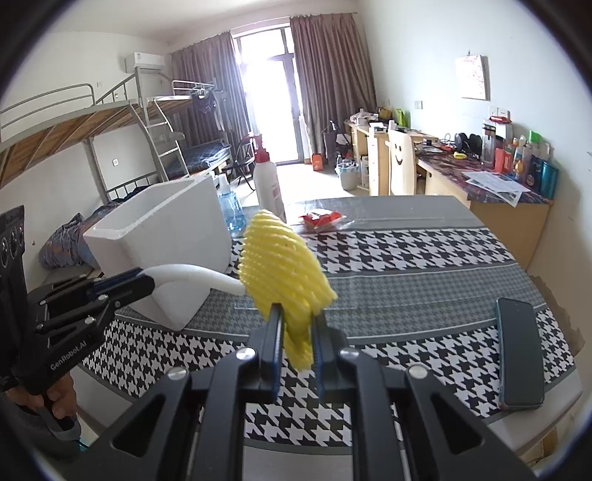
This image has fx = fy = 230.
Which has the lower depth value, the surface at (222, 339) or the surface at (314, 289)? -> The surface at (314, 289)
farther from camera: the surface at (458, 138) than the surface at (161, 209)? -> Yes
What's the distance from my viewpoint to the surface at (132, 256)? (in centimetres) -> 19.7 centimeters
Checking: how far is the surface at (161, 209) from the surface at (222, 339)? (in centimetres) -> 17.6 centimeters
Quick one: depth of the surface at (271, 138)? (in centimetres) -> 357.0 centimeters
